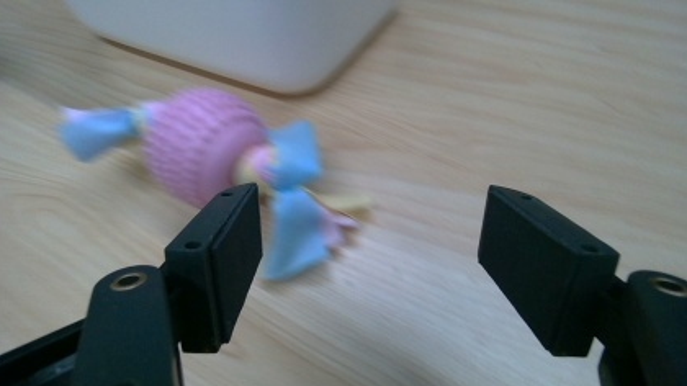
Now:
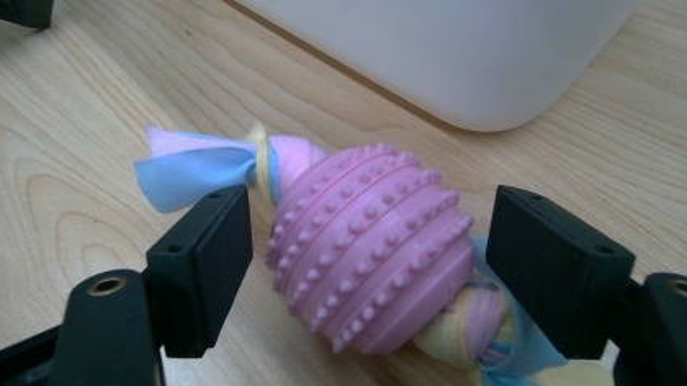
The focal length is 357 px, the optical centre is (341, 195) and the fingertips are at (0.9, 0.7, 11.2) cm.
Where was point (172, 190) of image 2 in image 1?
[84, 139]
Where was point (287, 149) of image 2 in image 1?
[156, 106]
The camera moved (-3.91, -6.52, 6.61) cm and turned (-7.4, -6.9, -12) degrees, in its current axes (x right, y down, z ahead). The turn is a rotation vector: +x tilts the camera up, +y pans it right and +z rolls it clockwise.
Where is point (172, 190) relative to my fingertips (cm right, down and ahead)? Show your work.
Match in image 1: (84, 139)
Lens distortion: small
Without the rotation = (84, 139) rotated by (7.4, 6.9, 12) degrees = (157, 50)
Parallax in y = 50 - 190 = -140 px
Pixels from centre = 50 - 195 = -145 px
Depth = (focal length × move down - pixels from centre × move ahead) / parallax = (357 × (-6.52) - (-145) × 6.61) / (-140) = (-2327.64 - (-958.45)) / (-140) = -1369.19 / (-140) = 9.8 cm
Right of the camera = (x - centre x) × depth / focal length = (172 - 341) × 9.8 / 357 = -4.6 cm
Down from the camera = (y - centre y) × depth / focal length = (190 - 195) × 9.8 / 357 = -0.1 cm
Offset = (right, down, depth) - fingertips = (-4.6, -0.1, 9.8) - (0.9, 0.7, 11.2) = (-5.5, -0.8, -1.4) cm
Between the fingers? no
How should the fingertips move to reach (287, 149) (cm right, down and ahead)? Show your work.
Match in image 1: (156, 106)
Lens distortion: small
Without the rotation = (156, 106) rotated by (7.4, 6.9, 12) degrees = (227, 29)
Parallax in y = 29 - 149 = -120 px
Pixels from centre = 29 - 195 = -166 px
Depth = (focal length × move down - pixels from centre × move ahead) / parallax = (357 × (-6.52) - (-166) × 6.61) / (-120) = (-2327.64 - (-1097.26)) / (-120) = -1230.38 / (-120) = 10.3 cm
Right of the camera = (x - centre x) × depth / focal length = (287 - 341) × 10.3 / 357 = -1.6 cm
Down from the camera = (y - centre y) × depth / focal length = (149 - 195) × 10.3 / 357 = -1.3 cm
Offset = (right, down, depth) - fingertips = (-1.6, -1.3, 10.3) - (0.9, 0.7, 11.2) = (-2.5, -2.0, -0.9) cm
Between the fingers? no
